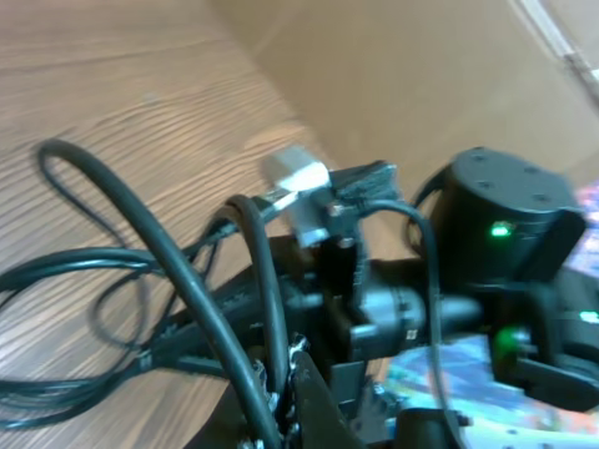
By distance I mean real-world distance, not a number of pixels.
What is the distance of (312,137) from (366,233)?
0.242 m

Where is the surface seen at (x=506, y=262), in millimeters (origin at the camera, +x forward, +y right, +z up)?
(218, 109, -20)

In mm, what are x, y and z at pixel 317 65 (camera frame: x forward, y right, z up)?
(835, 37, 328)

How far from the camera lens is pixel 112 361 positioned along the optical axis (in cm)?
36.8

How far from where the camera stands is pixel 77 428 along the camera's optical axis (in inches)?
12.72

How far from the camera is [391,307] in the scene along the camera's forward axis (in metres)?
0.227

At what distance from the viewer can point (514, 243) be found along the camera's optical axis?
20.9cm

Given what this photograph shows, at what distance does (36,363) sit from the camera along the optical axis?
324 millimetres

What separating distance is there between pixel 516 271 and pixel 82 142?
45.8cm

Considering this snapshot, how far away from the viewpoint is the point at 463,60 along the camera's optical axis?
74.1cm

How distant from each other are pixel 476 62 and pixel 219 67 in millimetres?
470

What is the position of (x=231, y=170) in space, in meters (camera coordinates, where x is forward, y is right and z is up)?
(0.634, -0.107, 0.085)

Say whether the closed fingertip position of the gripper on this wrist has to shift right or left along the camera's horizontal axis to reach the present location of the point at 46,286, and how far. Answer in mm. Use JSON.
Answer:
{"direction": "left", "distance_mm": 226}

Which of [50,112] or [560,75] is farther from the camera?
[560,75]

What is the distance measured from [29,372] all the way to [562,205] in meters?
0.389

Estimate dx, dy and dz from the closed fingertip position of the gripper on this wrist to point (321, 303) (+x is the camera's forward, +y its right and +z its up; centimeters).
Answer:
(11.8, 1.6, -0.8)

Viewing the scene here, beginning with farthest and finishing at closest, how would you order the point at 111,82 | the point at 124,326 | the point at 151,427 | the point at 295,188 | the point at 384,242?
the point at 384,242, the point at 111,82, the point at 124,326, the point at 151,427, the point at 295,188

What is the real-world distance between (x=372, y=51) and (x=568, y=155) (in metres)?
0.410

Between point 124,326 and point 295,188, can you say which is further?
point 124,326

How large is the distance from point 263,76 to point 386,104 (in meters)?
0.268

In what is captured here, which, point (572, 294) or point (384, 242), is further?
point (384, 242)

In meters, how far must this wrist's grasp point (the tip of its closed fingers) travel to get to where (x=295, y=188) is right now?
0.101

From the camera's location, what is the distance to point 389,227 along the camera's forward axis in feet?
3.060

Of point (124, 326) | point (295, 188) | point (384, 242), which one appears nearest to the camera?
point (295, 188)

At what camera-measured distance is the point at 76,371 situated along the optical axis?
0.343 m

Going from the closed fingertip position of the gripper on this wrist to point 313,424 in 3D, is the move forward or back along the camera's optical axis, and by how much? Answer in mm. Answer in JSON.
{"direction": "back", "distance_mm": 35}

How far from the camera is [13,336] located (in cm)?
32.1
